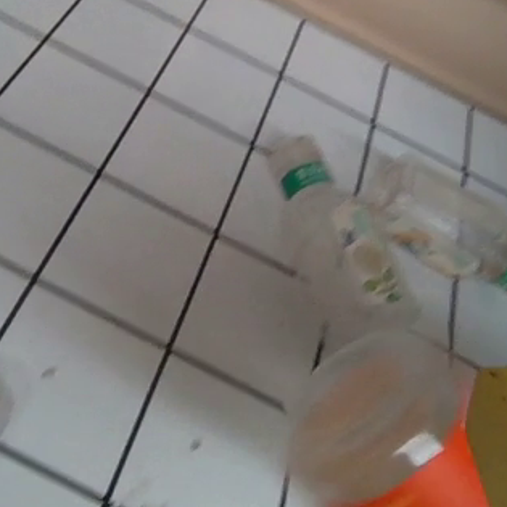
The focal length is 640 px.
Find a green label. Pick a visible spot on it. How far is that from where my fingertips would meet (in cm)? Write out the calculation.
Where the fingertips would meet: at (177, 398), depth ≈ 9.4 cm
Green label: at (311, 174), depth ≈ 48.2 cm
Forward = object depth − fingertip depth = 48.2 − 9.4 = 38.8 cm
Right of the fingertips ≈ 10.8 cm
Down from the fingertips ≈ -2.8 cm
Total distance = √(forward² + right² + down²) = √(38.8² + 10.8² + (-2.8)²) = 40.4 cm
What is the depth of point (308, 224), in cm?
45.9
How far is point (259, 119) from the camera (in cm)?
56.6
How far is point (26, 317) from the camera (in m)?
0.402
